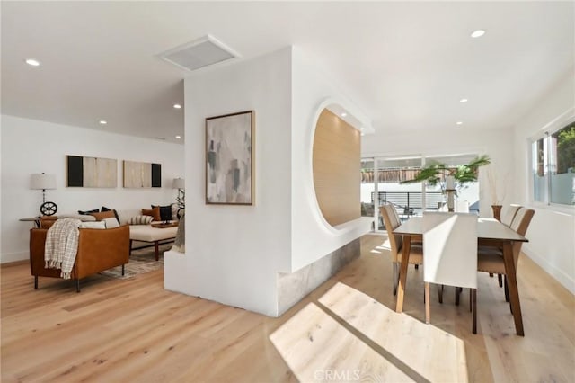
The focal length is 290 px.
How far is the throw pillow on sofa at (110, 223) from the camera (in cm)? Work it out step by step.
Edge pixels: (104, 224), (118, 222)
Real span ~ 23.8 cm
Apparent span = sqrt((118 - 104)**2 + (224 - 222)**2) = 14 px
Distance from the camera = focal length * real span / apparent span = 290 * 23.8 / 14 = 493.0 cm
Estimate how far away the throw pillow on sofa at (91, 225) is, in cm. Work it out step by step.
Edge pixels: (80, 225), (105, 225)
Real span ~ 32.8 cm
Apparent span = 105 - 80 = 25 px
Distance from the camera = focal length * real span / apparent span = 290 * 32.8 / 25 = 380.5 cm
